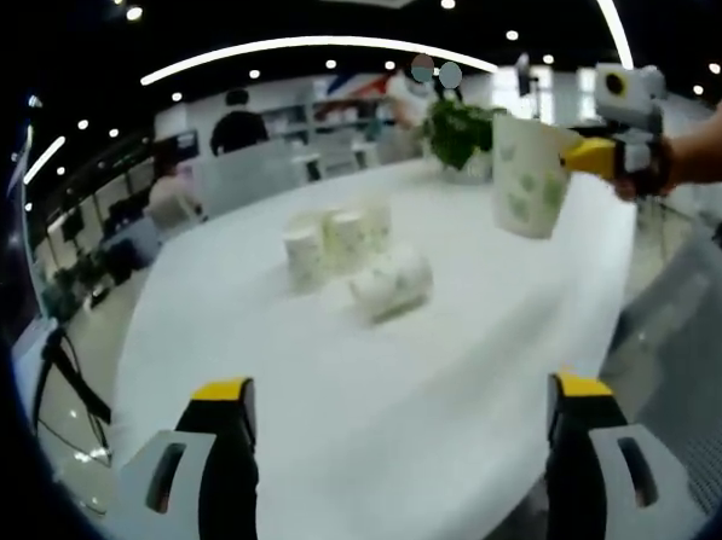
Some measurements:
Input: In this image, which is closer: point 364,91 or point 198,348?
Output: point 198,348
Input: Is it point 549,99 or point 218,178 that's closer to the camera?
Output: point 218,178
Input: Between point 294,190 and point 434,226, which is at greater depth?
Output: point 294,190
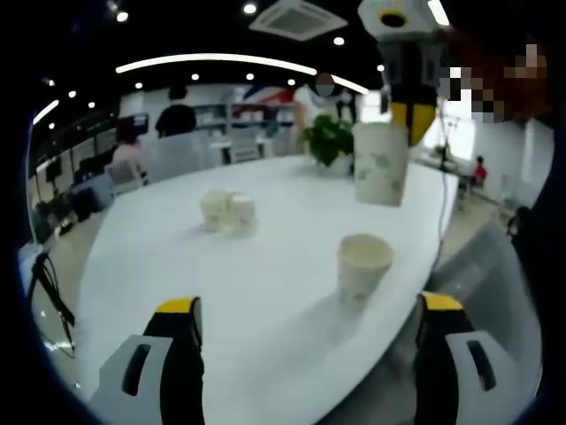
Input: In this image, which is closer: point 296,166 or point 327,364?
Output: point 327,364
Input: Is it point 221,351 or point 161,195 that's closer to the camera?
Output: point 221,351
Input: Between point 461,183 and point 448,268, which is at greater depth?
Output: point 461,183
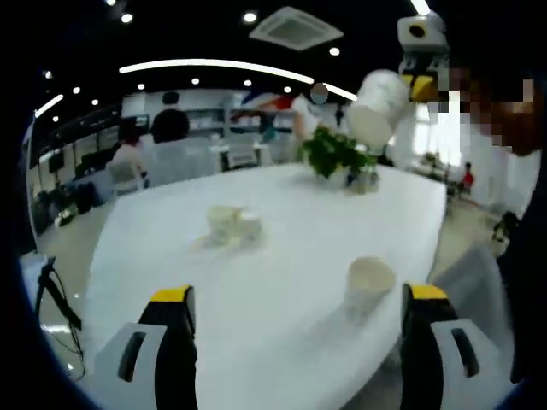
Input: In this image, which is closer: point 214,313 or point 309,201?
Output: point 214,313
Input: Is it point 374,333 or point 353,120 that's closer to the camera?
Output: point 353,120
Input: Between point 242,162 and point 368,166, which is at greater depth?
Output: point 242,162
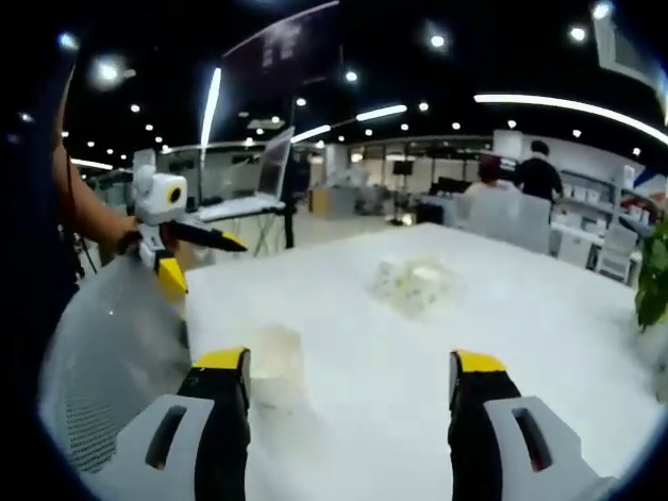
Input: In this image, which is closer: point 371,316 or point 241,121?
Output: point 371,316
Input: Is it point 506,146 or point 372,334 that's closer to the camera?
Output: point 372,334
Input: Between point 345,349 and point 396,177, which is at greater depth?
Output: point 396,177
